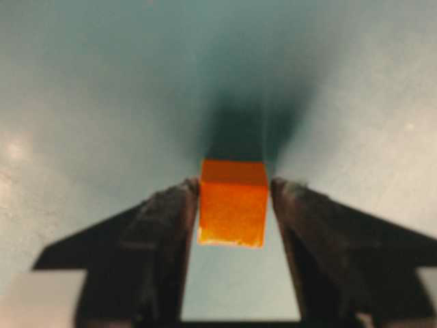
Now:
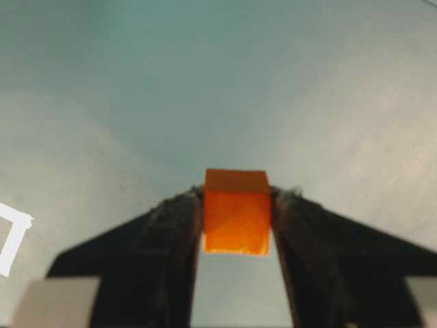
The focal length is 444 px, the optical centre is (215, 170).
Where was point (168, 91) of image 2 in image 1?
[139, 128]
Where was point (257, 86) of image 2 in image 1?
[316, 135]
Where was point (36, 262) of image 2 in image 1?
out of view
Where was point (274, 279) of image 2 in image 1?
out of view
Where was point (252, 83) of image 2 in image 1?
[309, 129]
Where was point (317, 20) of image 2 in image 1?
out of view
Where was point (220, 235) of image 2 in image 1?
moved
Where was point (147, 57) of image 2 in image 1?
[101, 57]
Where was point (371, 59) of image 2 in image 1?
out of view
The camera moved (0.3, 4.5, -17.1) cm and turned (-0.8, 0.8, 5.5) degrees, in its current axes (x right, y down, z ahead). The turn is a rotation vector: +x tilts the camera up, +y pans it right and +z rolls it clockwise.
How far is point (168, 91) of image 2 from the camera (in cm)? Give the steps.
Match in image 1: (139, 128)
Lens distortion: small
Corrected for the turn = (139, 128) rotated by (0.8, -0.8, -5.5) degrees = (129, 129)
Shift in x = 129 - 168 = -39 px
Pixels from centre = 129 - 215 = -86 px
Depth = (focal length × move right - pixels from centre × move ahead) / shift = (444 × 0.3 - (-86) × (-17.1)) / (-39) = (133.2 - 1470.6) / (-39) = -1337.4 / (-39) = 34.3 cm
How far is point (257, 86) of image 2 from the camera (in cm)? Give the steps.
Match in image 1: (316, 135)
Lens distortion: small
Corrected for the turn = (316, 135) rotated by (0.8, -0.8, -5.5) degrees = (306, 120)
Shift in x = 306 - 257 = 49 px
Pixels from centre = 306 - 215 = 91 px
Depth = (focal length × move right - pixels from centre × move ahead) / shift = (444 × 0.3 - 91 × (-17.1)) / 49 = (133.2 - (-1556.1)) / 49 = 1689.3 / 49 = 34.5 cm
